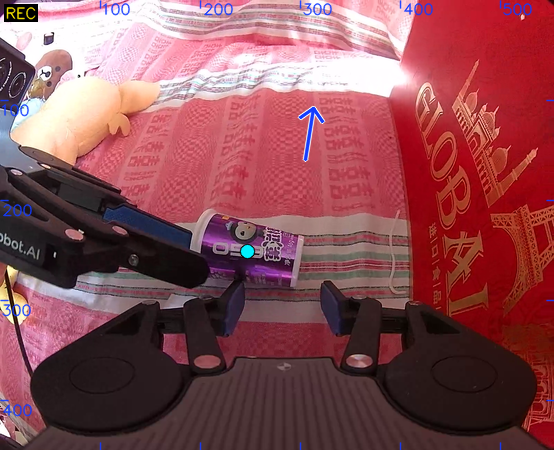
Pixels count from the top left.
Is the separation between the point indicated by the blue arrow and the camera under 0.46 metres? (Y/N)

Y

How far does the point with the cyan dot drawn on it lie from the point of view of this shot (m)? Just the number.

0.130

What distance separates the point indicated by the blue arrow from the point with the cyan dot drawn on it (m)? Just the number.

0.205

